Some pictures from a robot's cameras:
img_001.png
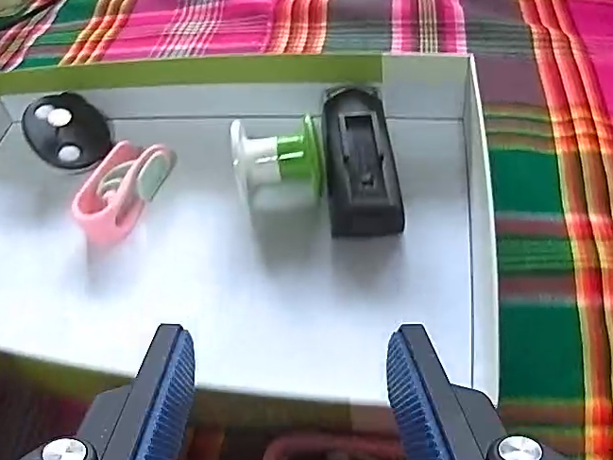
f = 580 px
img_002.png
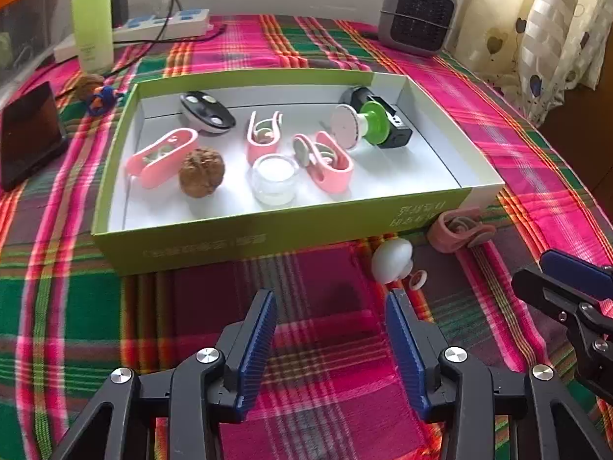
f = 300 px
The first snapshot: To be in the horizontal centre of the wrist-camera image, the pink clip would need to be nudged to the right.
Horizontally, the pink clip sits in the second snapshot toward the right.
